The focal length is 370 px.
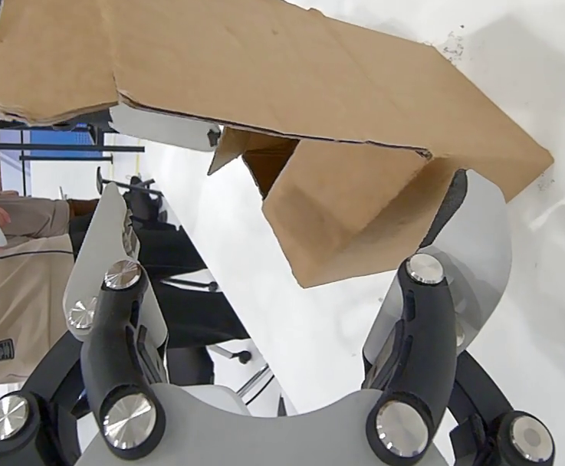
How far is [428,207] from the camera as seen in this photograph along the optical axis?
127 mm

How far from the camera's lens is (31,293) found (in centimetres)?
70.7

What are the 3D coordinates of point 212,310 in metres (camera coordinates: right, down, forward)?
(-0.174, 0.180, 0.885)

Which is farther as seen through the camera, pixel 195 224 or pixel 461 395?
pixel 195 224

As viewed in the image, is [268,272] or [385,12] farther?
[268,272]

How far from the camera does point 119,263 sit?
0.311 feet

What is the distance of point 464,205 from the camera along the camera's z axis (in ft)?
0.30

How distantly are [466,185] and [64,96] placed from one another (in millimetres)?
100

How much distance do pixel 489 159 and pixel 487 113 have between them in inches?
1.61

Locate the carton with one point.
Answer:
[267,48]

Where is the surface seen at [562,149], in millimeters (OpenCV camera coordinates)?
(110, -31, 138)

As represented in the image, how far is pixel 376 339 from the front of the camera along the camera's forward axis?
9.0 cm

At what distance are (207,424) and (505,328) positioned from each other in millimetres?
153

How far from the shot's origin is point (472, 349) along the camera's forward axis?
185 mm

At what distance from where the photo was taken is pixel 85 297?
90 mm

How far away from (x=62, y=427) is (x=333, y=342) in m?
0.22

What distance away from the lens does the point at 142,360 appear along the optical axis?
0.08 m

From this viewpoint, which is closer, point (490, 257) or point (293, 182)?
point (490, 257)
